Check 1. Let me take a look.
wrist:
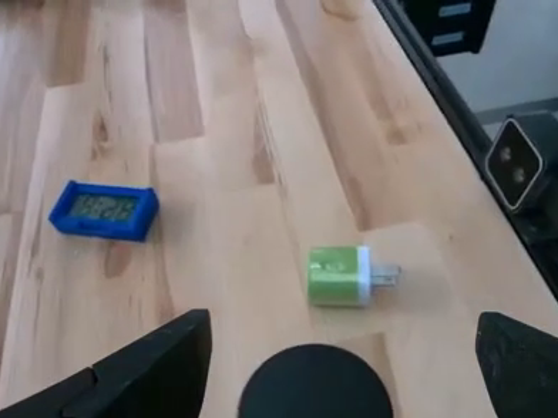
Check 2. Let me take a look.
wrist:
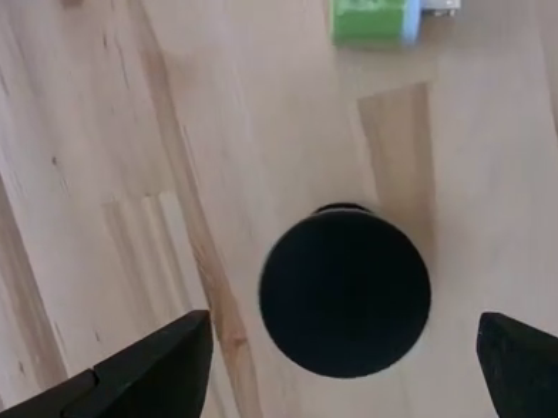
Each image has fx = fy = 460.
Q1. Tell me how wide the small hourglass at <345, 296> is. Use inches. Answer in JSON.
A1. {"answer_in": 1.8}

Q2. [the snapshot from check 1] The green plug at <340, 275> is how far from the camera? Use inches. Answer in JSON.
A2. {"answer_in": 9.7}

